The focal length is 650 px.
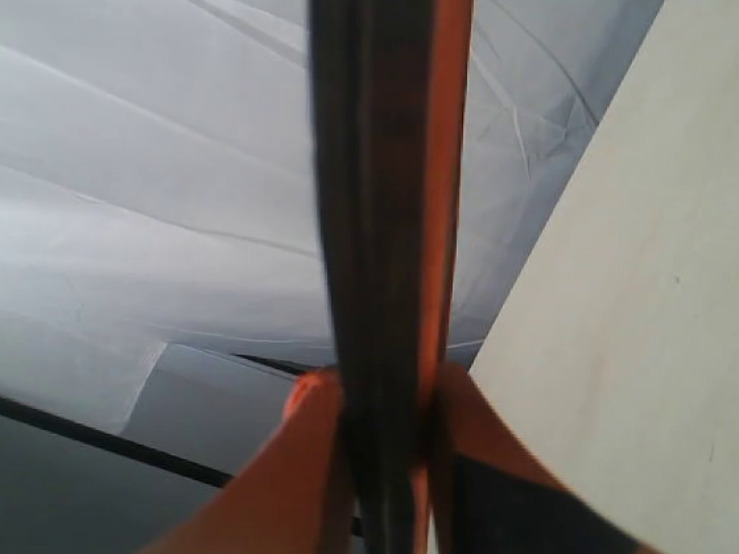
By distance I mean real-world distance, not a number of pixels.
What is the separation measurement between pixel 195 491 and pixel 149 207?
0.38m

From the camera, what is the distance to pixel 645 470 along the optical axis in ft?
1.49

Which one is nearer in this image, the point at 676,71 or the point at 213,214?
the point at 676,71

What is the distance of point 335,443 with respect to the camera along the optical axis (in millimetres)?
90

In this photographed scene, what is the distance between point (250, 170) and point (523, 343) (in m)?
0.34

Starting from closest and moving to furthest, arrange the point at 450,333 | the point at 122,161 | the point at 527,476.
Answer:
the point at 527,476 < the point at 122,161 < the point at 450,333

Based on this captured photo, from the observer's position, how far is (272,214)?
71.9 cm

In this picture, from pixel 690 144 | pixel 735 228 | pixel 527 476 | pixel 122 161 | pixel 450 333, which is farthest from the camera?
pixel 450 333

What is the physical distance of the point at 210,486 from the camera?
86.1cm

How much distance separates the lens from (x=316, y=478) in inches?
3.17

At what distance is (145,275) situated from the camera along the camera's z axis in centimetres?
73.1

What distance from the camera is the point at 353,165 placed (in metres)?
0.07

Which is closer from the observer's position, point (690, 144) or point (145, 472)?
point (690, 144)

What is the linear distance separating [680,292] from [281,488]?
47.1 cm

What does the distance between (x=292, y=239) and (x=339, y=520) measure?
649 millimetres

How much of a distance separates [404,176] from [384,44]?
0.01 metres

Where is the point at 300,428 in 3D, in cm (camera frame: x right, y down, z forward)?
(-1.0, 2.1, 9.3)

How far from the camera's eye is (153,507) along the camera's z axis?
83.9 centimetres

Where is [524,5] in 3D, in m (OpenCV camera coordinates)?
(0.167, -0.292, 0.686)

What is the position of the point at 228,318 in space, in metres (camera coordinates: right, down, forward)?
(-0.167, 0.049, 0.779)

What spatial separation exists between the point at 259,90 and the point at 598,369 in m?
0.43

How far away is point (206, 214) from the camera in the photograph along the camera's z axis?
70.9cm
